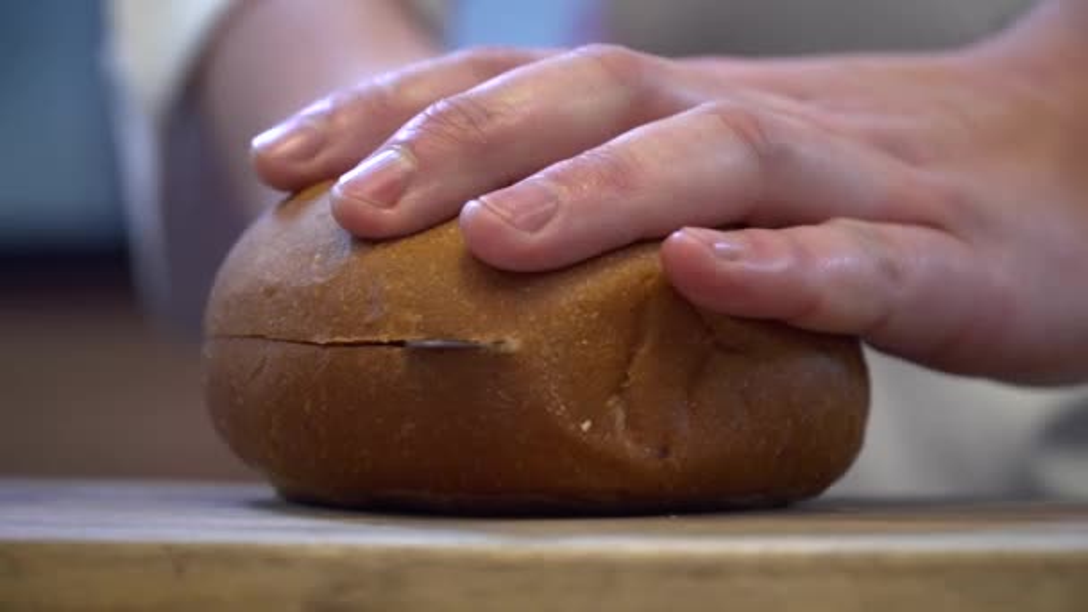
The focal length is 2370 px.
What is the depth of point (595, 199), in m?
0.39
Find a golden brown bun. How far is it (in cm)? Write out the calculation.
Position in the image: (521, 401)
Endpoints: (210, 342), (859, 428)
Apparent size = sqrt((859 - 210)^2 + (428 - 342)^2) = 655 px
Physical size: about 10.8 cm
Depth = focal length * physical size / apparent size = 2370 * 10.8 / 655 = 39.1 cm
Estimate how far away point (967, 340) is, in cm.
44.3
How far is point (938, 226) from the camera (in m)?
0.44
